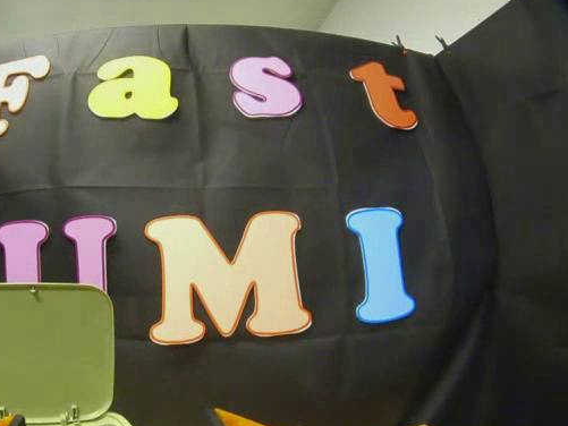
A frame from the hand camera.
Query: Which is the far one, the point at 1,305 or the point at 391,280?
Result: point at 391,280
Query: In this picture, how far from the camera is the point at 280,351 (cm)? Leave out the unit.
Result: 74.0
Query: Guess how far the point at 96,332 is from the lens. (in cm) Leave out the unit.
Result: 34.6
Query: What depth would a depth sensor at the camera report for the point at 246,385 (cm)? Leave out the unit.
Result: 71.2
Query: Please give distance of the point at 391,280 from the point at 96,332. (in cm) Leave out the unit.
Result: 67.1
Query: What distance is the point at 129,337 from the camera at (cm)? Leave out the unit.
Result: 66.8
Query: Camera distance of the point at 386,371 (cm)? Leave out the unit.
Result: 79.6
